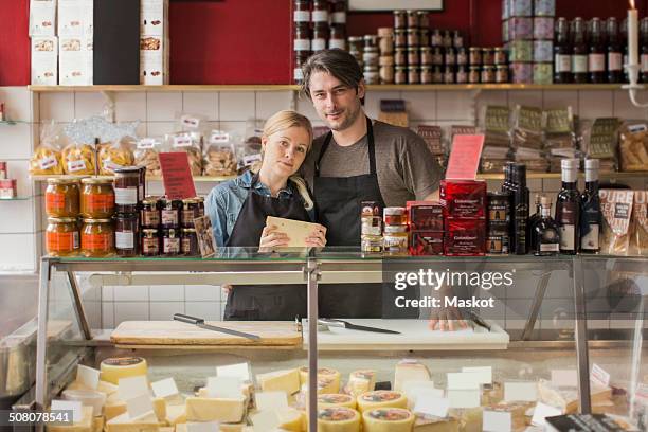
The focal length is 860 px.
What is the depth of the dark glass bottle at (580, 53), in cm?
493.4
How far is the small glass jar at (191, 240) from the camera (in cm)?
241.8
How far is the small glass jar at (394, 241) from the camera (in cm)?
242.8
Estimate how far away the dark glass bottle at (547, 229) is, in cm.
238.9
